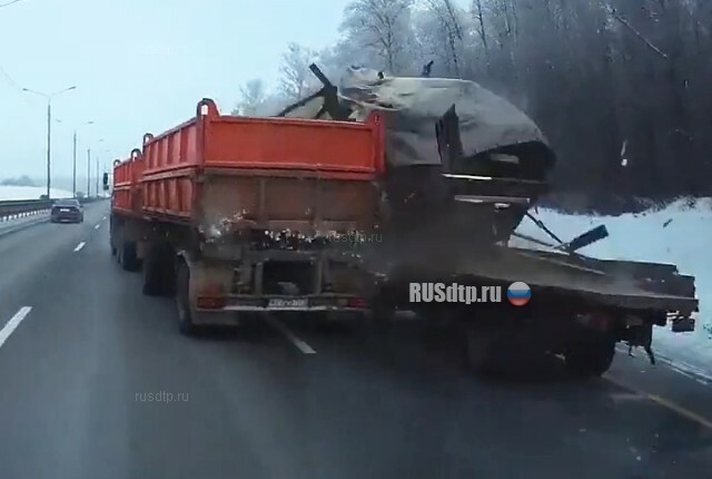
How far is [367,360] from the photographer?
38.8ft

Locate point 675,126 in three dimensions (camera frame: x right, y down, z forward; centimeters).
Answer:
(955, -337, 3200)

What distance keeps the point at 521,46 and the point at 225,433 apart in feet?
116

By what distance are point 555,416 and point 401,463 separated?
2240mm

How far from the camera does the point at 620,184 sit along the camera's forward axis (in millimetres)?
35812

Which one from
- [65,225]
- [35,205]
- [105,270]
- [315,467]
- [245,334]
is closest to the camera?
[315,467]

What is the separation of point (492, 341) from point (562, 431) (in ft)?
6.79

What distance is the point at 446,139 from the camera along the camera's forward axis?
43.2ft

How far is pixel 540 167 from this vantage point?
13.4 metres

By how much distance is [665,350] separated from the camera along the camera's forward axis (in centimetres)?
1308

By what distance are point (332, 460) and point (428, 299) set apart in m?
3.44

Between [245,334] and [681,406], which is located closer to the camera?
[681,406]

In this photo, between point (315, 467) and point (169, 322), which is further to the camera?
point (169, 322)

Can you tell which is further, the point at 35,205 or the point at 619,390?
the point at 35,205

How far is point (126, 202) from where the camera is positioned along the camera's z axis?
2450 centimetres

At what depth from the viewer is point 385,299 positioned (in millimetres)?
11164

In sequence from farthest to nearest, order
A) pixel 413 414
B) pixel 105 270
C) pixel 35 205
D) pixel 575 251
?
1. pixel 35 205
2. pixel 105 270
3. pixel 575 251
4. pixel 413 414

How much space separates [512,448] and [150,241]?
39.2 ft

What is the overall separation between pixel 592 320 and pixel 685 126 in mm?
23359

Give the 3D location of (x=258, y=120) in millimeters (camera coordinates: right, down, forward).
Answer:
(-1171, -1426, 12891)

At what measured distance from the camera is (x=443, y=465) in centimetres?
711

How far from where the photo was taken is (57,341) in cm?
1269

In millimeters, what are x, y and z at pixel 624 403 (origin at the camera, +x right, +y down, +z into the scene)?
(2392, 1461, 9539)
